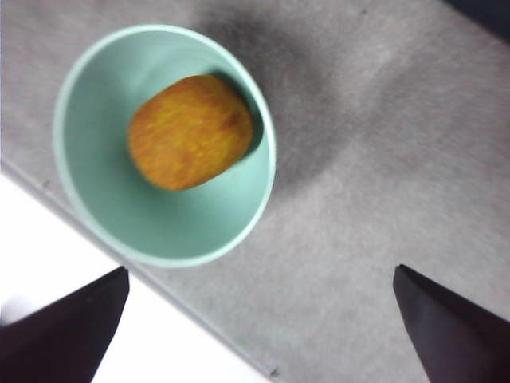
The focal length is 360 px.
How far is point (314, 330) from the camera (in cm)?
24.5
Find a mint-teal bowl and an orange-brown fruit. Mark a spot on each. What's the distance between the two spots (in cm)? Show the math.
Mint-teal bowl: pixel (156, 227), depth ≈ 21.4 cm
Orange-brown fruit: pixel (192, 131), depth ≈ 18.4 cm
Gap in the image plane ≈ 5.9 cm
Depth gap = 21.4 - 18.4 = 3.0 cm
Straight-line distance = sqrt(gap in the image plane^2 + depth gap^2) = sqrt(5.9^2 + 3.0^2) = 6.6 cm
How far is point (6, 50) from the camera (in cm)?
25.4
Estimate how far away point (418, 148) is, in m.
0.201
